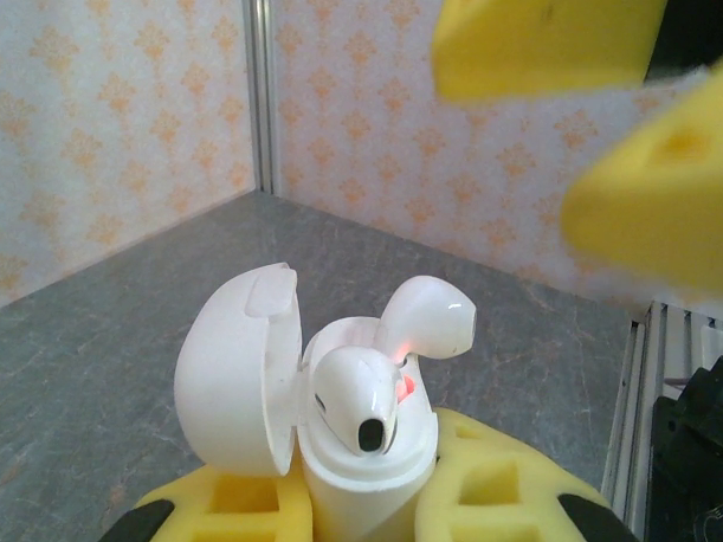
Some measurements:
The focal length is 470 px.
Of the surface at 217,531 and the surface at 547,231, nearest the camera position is the surface at 217,531.
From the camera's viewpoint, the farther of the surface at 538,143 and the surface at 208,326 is the surface at 538,143.
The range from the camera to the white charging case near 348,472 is 0.07 metres.
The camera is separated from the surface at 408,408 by 0.08 metres.
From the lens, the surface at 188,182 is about 0.81 metres away.
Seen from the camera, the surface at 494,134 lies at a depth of 0.70 metres.
